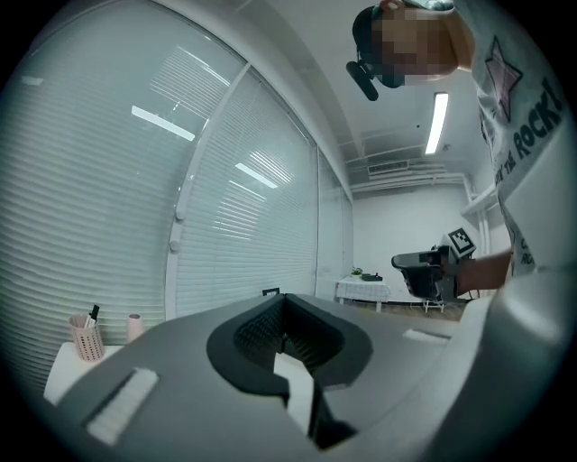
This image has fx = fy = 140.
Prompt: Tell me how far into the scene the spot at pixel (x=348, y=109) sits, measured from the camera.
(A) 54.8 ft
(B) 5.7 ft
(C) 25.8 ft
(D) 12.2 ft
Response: (B)

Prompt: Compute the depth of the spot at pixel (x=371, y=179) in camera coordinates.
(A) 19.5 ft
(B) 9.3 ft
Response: (B)

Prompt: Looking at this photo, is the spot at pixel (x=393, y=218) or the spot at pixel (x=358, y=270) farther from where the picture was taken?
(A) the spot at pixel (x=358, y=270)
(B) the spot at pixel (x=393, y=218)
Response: (B)

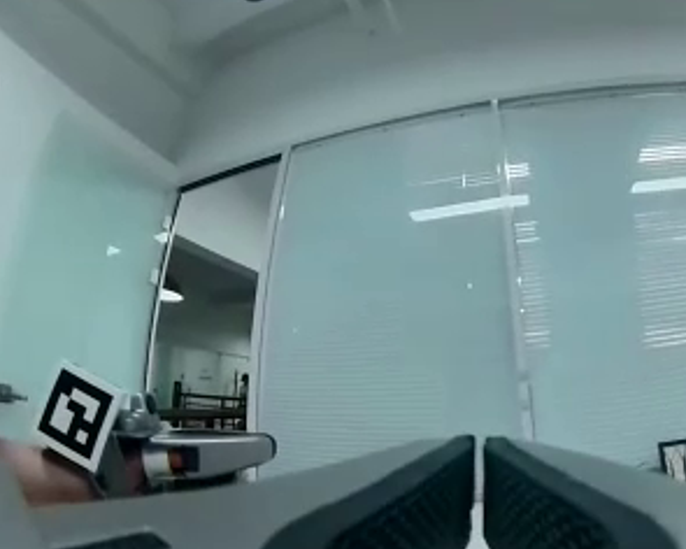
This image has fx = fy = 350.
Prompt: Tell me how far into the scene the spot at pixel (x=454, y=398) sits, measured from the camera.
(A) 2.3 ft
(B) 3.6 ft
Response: (B)

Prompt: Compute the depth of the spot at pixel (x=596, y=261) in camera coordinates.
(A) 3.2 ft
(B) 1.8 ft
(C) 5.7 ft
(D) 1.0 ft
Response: (A)

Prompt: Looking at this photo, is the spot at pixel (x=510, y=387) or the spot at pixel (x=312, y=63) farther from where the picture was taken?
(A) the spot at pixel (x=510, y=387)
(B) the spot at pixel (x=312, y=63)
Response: (B)

